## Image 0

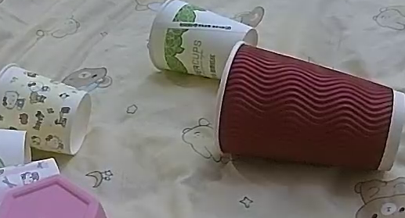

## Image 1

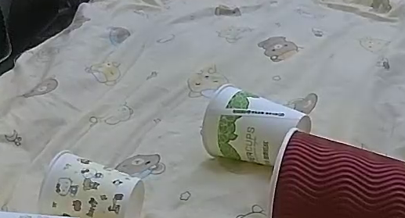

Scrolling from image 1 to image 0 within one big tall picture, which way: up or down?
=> down
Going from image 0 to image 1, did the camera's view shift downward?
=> no
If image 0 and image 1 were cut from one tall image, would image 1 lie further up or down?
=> up
